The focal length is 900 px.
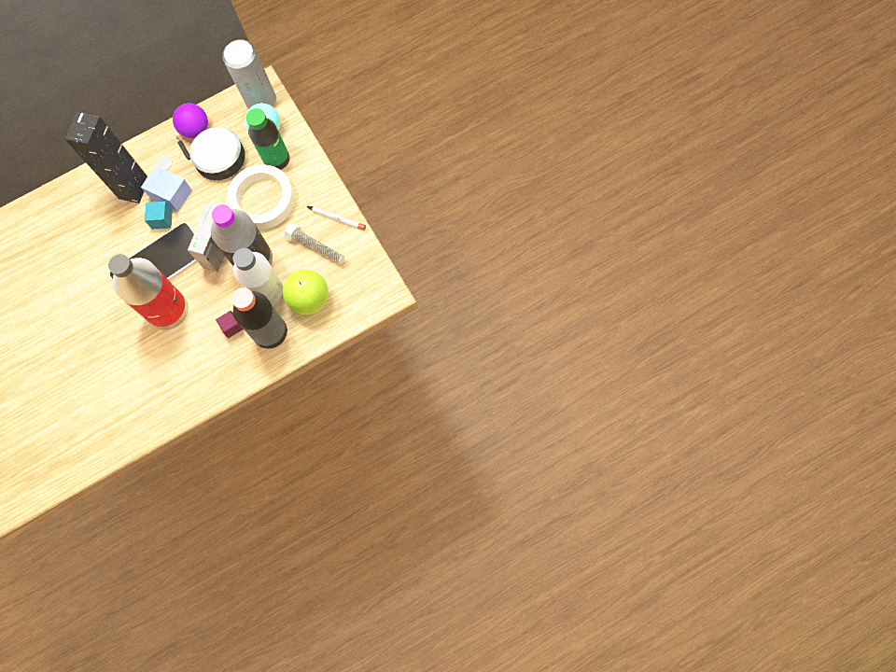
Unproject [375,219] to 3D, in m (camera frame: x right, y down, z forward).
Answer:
(-0.178, -0.286, 2.205)

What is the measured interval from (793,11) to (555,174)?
0.769m

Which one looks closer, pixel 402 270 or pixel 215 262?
pixel 215 262

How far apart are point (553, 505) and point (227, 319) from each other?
35.58 inches

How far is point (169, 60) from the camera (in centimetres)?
179.6

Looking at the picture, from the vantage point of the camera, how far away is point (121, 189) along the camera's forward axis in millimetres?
1432

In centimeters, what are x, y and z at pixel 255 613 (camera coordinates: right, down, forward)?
(-41.4, 59.6, 192.3)

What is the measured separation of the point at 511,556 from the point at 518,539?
41 millimetres

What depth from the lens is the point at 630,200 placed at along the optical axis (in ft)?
7.120

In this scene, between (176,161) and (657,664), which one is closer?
(176,161)

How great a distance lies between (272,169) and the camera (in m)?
1.449

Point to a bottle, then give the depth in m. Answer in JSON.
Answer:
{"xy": [267, 139], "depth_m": 1.390}

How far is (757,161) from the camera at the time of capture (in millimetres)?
2177

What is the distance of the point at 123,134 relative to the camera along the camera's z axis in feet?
6.255

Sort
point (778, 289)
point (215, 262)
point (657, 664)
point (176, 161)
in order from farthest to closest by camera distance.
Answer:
point (778, 289)
point (657, 664)
point (176, 161)
point (215, 262)

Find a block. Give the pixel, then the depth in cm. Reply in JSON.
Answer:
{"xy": [229, 324], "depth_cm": 136.3}

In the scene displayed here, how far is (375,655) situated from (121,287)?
1.009 m

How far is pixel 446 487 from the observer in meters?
1.979

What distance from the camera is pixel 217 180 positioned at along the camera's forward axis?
1472 millimetres
